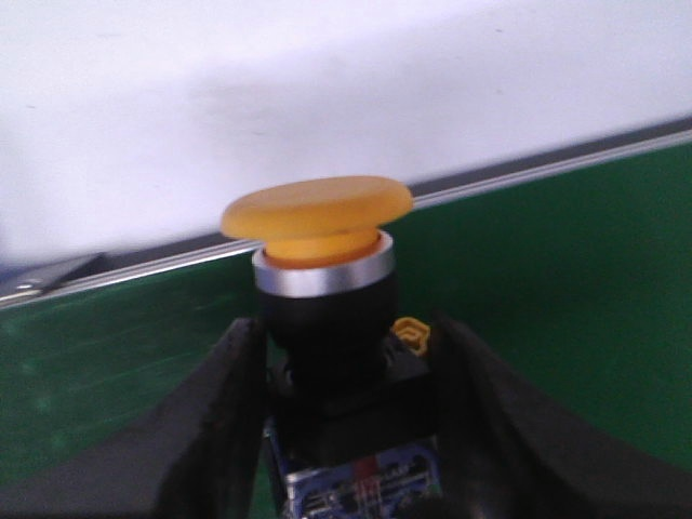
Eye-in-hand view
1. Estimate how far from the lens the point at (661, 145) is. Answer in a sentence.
It's 20.3 cm away.
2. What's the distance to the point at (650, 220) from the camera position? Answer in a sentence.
It's roughly 20.5 cm from the lens.
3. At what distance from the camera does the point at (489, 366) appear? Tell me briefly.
Somewhere near 9.7 cm.
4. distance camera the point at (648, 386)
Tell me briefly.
About 21.5 cm.
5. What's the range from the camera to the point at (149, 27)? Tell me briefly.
Roughly 21.7 cm.
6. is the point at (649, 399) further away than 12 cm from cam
yes
